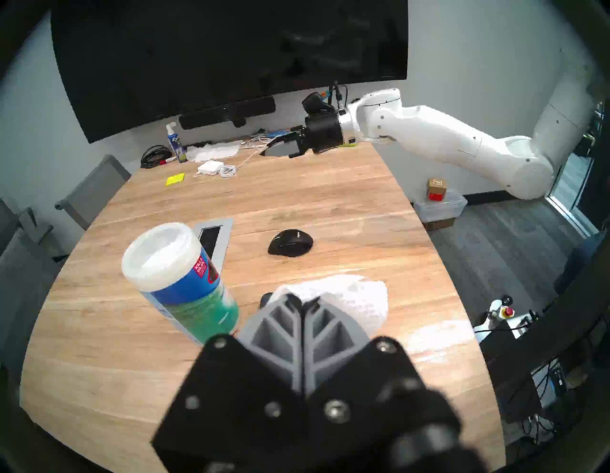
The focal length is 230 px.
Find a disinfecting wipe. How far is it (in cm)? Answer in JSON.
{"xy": [166, 263], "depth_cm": 27.1}
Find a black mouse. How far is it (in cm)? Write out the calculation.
Pixel: (293, 242)
Endpoints: (272, 240), (312, 245)
Apparent size = sqrt((312 - 272)^2 + (245 - 240)^2) = 40 px
Physical size ≈ 9.6 cm
Distance = focal length * physical size / apparent size = 230 * 9.6 / 40 = 55.2 cm
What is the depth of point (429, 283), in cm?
44.1
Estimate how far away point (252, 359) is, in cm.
6.7
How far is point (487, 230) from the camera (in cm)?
152.3
